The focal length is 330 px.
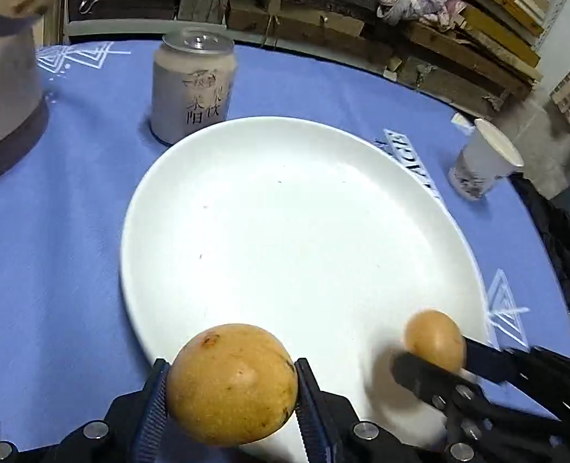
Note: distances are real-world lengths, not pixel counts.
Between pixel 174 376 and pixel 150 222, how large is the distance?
114 millimetres

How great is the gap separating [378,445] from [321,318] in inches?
5.53

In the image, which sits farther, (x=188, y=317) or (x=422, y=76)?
(x=422, y=76)

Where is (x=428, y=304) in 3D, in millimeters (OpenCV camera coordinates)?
(113, 52, 239)

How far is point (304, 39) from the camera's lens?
1.08 metres

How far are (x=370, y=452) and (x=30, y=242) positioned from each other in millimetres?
226

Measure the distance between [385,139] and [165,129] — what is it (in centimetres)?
25.3

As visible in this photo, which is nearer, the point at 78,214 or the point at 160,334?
the point at 160,334

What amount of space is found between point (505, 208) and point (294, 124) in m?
0.34

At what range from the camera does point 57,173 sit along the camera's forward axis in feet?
0.71

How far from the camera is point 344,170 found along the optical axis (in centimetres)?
28.9

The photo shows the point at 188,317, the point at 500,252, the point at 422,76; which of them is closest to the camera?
the point at 188,317

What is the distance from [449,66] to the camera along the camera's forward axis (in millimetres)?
1123

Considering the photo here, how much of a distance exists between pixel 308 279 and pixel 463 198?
0.875 feet

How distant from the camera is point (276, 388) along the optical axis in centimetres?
9.3

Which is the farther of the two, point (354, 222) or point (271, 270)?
point (354, 222)

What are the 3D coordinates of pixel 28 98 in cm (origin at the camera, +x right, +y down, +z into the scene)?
(-20.5, -12.4, 20.3)

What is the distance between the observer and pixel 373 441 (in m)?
0.07

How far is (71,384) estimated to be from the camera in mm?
137

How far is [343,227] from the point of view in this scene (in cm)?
25.8

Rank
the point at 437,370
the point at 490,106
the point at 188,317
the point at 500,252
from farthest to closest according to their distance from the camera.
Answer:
the point at 490,106 > the point at 500,252 > the point at 188,317 > the point at 437,370

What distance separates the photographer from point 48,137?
0.24 metres

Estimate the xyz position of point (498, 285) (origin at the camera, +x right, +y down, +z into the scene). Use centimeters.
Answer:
(23.0, 4.7, 30.2)
